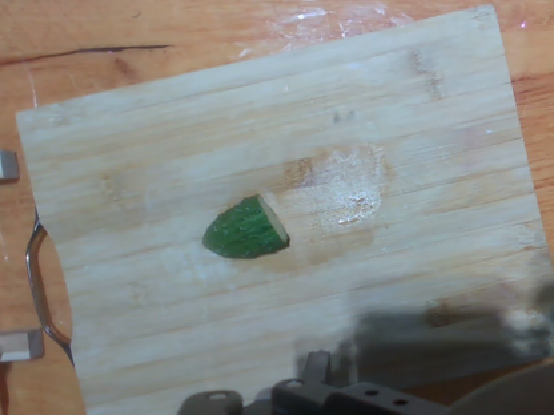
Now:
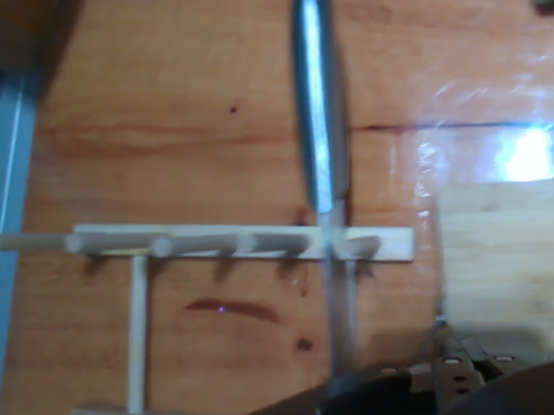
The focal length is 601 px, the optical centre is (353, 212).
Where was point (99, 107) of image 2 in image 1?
out of view
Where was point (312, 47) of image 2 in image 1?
out of view
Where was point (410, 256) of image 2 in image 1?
[6, 174]
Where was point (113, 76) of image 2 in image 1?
out of view
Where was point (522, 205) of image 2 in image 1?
[87, 116]
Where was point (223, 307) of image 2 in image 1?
out of view
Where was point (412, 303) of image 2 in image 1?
[23, 214]
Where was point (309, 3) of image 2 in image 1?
out of view
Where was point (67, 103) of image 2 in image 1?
out of view
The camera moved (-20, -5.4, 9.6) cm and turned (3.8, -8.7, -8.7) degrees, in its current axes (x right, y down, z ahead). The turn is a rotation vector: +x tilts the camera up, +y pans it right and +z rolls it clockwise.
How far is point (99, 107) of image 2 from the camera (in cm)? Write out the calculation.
Match in image 1: out of view, so can't triangulate
Estimated depth ≈ 40.5 cm
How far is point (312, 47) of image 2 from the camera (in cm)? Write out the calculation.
Match in image 1: out of view, so can't triangulate
Estimated depth ≈ 27.0 cm
